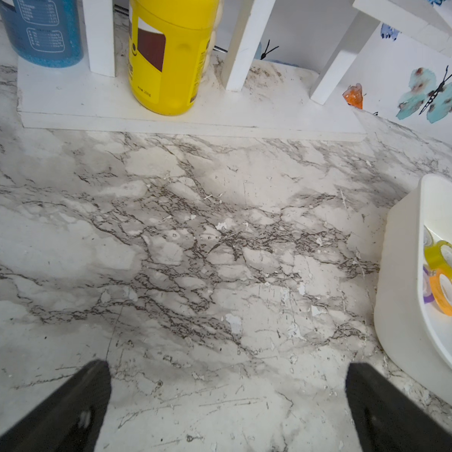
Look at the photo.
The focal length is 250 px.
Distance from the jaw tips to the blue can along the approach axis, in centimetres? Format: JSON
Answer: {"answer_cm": 21.0}
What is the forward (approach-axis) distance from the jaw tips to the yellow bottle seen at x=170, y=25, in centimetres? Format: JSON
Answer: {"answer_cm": 18.8}
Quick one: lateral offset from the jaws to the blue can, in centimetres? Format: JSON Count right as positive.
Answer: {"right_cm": -16.1}
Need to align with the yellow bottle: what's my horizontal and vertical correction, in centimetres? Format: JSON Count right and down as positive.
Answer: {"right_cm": -4.6, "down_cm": -13.3}
